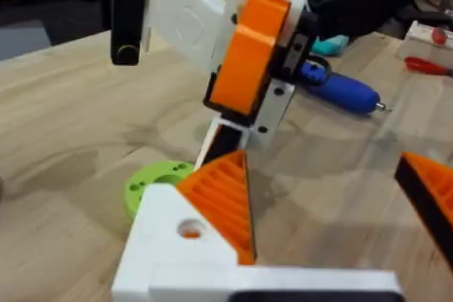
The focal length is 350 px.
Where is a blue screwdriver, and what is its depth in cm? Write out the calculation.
Position in the image: (336, 87)
Edges: (338, 106), (351, 79)
Apparent size = sqrt((351 - 338)**2 + (106 - 79)**2) = 30 px
Actual size ~ 4.5 cm
Distance from the camera = focal length * actual size / apparent size = 350 * 4.5 / 30 = 52.5 cm
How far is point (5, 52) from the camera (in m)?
1.18
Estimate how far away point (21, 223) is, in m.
0.32
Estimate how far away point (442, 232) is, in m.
0.13
